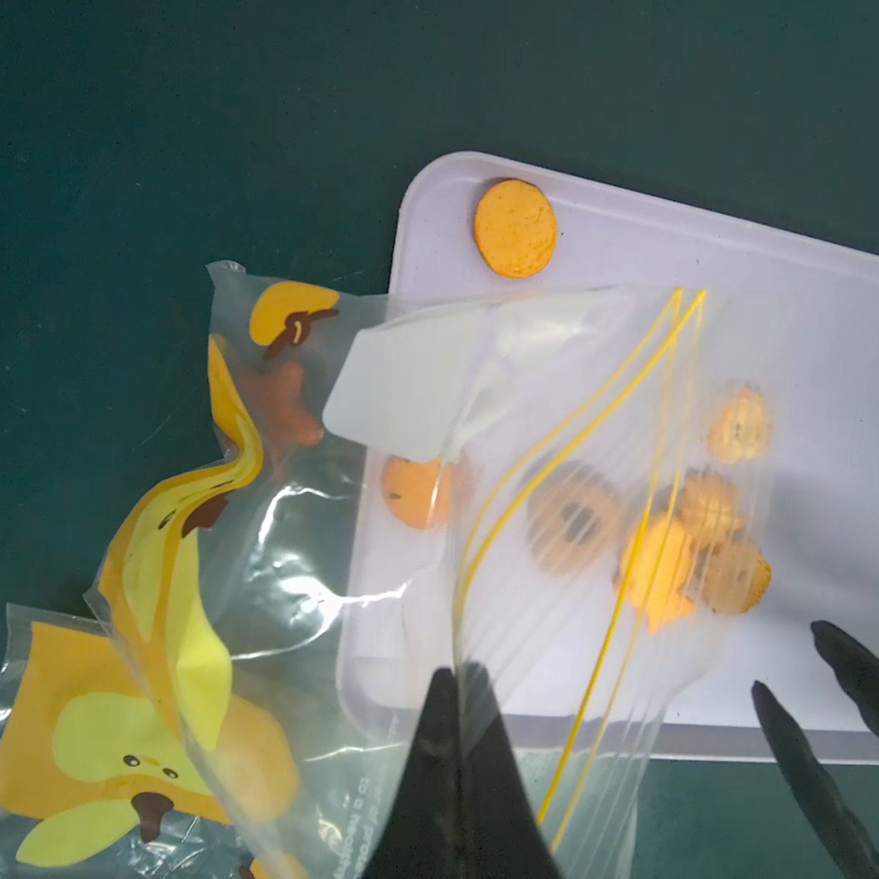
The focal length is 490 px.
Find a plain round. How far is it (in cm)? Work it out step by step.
Pixel: (517, 226)
Edges: (477, 248), (553, 211)
Apparent size = √((553 − 477)² + (248 − 211)²) = 85 px
Physical size ≈ 4.1 cm
Distance = focal length × physical size / apparent size = 490 × 4.1 / 85 = 23.6 cm
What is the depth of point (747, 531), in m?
0.275
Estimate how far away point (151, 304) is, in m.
0.219
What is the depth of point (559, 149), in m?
0.246
